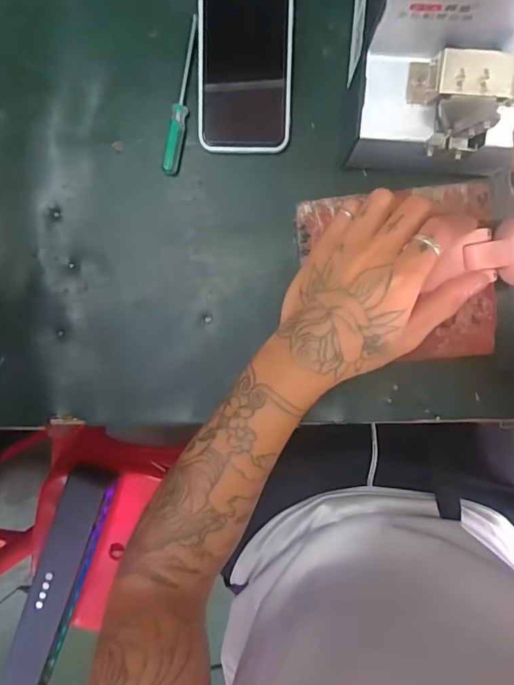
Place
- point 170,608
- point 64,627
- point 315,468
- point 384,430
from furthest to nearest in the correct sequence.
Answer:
point 64,627
point 315,468
point 384,430
point 170,608

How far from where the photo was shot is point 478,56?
28.7 cm

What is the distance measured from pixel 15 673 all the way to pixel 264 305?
684mm

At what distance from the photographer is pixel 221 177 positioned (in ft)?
1.31

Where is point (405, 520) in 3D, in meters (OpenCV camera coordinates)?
(0.155, 0.186, 0.494)

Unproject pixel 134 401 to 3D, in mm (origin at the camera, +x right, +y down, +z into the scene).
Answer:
(-110, 53, 428)

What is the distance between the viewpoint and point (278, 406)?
13.53 inches

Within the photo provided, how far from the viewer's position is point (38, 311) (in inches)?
16.62

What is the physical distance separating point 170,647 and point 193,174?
0.36 metres

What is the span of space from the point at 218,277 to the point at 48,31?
0.800 feet

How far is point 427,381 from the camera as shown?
0.41 metres

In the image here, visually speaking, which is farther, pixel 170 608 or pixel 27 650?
pixel 27 650

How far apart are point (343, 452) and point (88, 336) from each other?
37.5 centimetres

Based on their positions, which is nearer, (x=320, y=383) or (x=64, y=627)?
(x=320, y=383)

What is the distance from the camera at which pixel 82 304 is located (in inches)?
16.54

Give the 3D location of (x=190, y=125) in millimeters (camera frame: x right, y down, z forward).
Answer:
(-55, -180, 397)

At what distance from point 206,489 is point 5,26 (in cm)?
41.0

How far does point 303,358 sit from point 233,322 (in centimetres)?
10.6

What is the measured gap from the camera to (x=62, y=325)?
0.42 m

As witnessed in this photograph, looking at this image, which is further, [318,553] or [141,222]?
[318,553]

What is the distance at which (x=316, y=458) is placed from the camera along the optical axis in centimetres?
63.3

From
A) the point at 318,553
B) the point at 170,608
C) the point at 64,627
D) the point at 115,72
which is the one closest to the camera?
the point at 170,608

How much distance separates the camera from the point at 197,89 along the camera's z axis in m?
0.39
